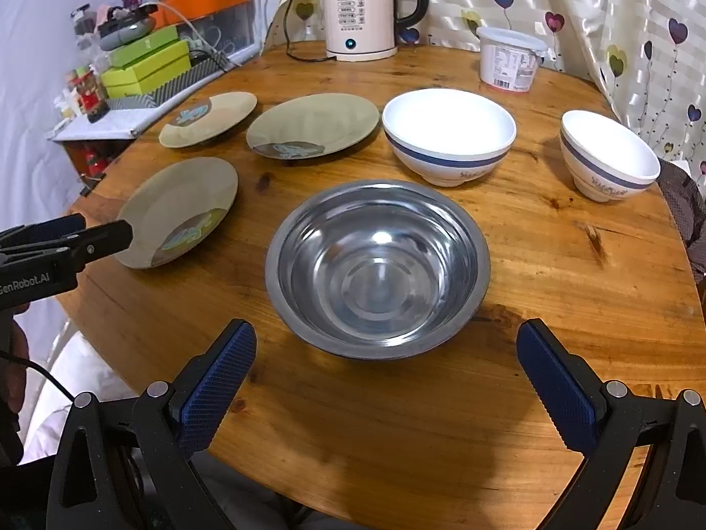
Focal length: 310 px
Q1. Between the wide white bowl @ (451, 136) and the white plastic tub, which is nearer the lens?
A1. wide white bowl

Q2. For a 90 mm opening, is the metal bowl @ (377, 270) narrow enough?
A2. no

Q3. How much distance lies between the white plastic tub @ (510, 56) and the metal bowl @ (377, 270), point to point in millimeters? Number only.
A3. 387

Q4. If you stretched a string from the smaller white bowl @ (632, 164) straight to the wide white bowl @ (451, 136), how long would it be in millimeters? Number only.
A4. 199

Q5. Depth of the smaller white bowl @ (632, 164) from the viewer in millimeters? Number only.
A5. 245

